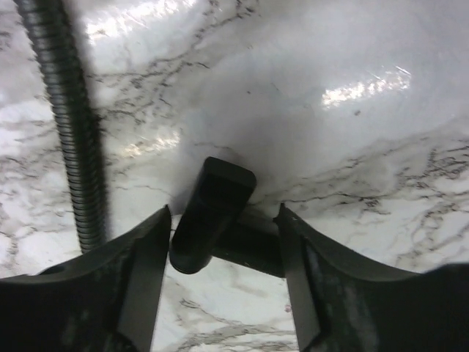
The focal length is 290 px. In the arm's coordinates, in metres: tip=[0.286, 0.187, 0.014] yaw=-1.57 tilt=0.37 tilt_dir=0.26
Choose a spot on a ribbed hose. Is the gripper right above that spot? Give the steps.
Ribbed hose: at (46, 23)
Going straight down, the gripper lands at: (224, 215)
Offset right in the picture ~ -0.063 m
Offset up in the picture ~ 0.089 m
Picture right, in the arm's axes = (cos(yaw), sin(yaw)) = (cos(-1.57), sin(-1.57)) = (0.001, -1.000)
Picture up, in the arm's axes = (-sin(yaw), cos(yaw)) = (1.000, 0.001)
Move = offset right * picture right + offset up * picture up = -0.063 * (0.001, -1.000) + 0.089 * (1.000, 0.001) = (0.089, 0.063) m
Goal = tip + move = (0.286, 0.187) + (0.089, 0.063) = (0.375, 0.250) m
Length of the move = sqrt(0.089**2 + 0.063**2) = 0.109 m
Lined up (within 0.02 m)? 0.109 >= 0.02, so no
